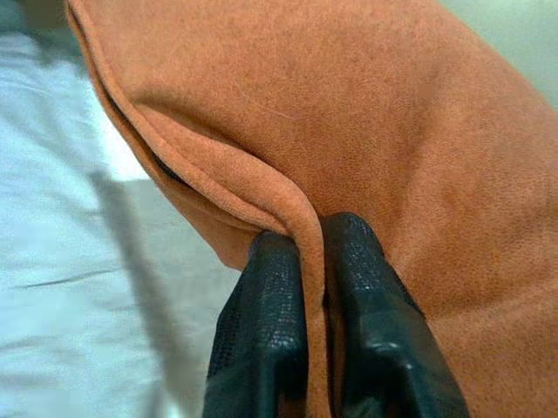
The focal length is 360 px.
Using depth, how far is the spot at column 94, row 367 from the spot at column 337, row 84?

roughly 301 mm

What is the depth value of the spot at column 445, row 140?

roughly 97 mm

Out of the spot at column 40, row 349 and the spot at column 60, row 199, which is closer in?

the spot at column 40, row 349

